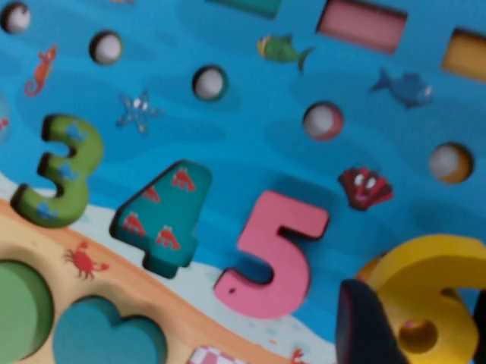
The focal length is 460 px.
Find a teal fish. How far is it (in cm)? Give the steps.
Pixel: (274, 48)
Edge pixels: (259, 39), (306, 57)
Span in pixels = sqrt((306 - 259)^2 + (57 - 39)^2) = 50 px
Physical span: about 1.7 cm
Distance = focal length * physical span / span in pixels = 460 * 1.7 / 50 = 15.6 cm
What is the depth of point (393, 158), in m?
0.15
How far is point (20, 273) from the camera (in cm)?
16.2
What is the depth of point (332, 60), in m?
0.15
